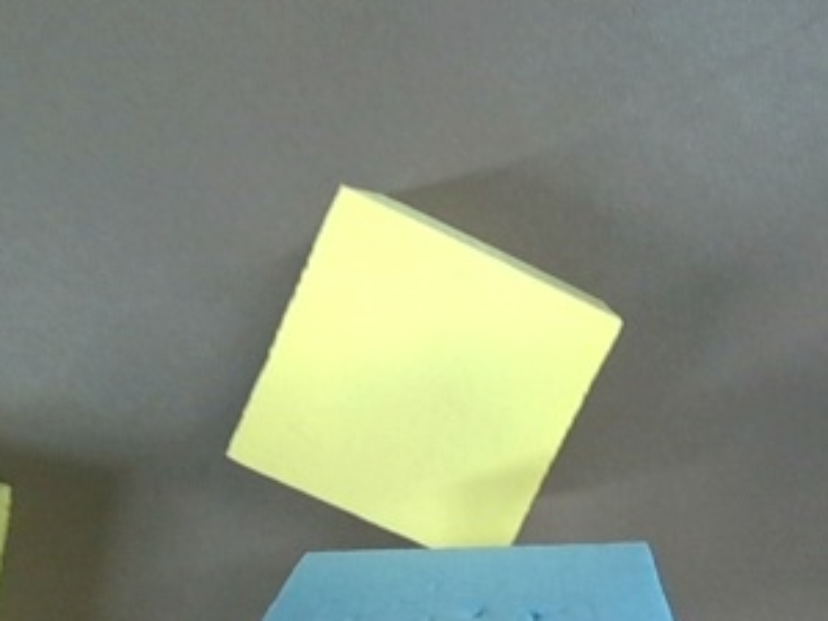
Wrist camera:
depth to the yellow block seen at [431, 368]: 21.4 centimetres.
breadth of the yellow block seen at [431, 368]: 6.1 centimetres.
